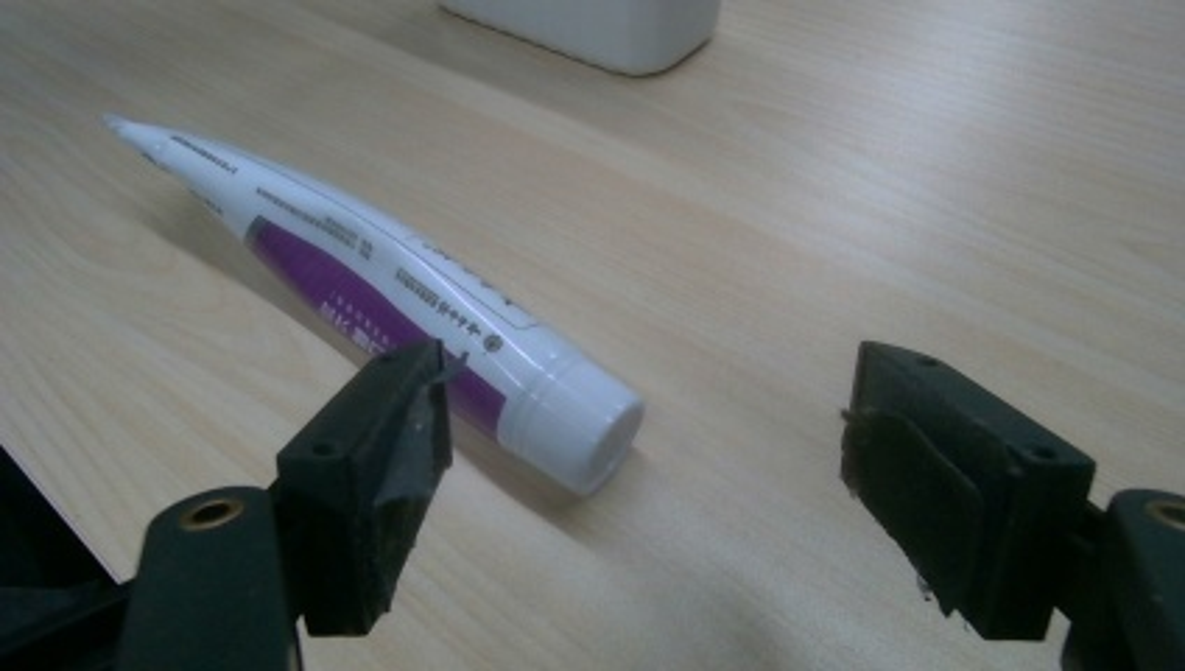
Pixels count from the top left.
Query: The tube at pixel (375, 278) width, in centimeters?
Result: 3.5 centimetres
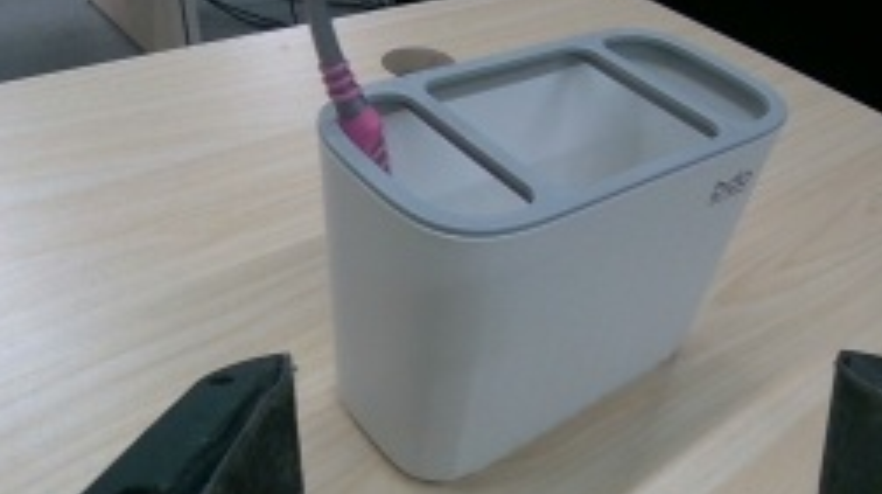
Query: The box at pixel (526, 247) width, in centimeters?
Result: 14.1 centimetres
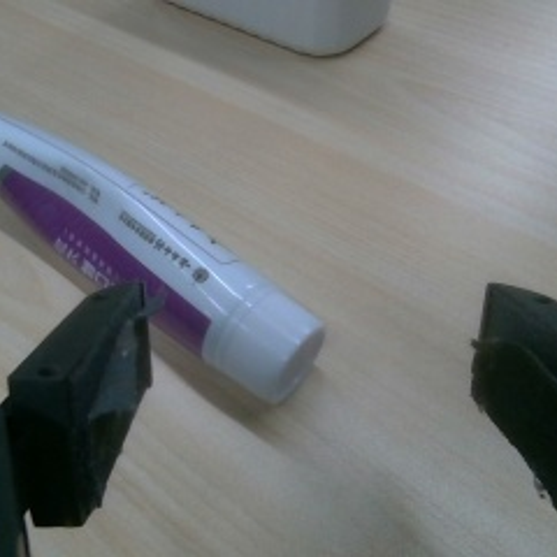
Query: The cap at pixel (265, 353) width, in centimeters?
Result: 2.6 centimetres
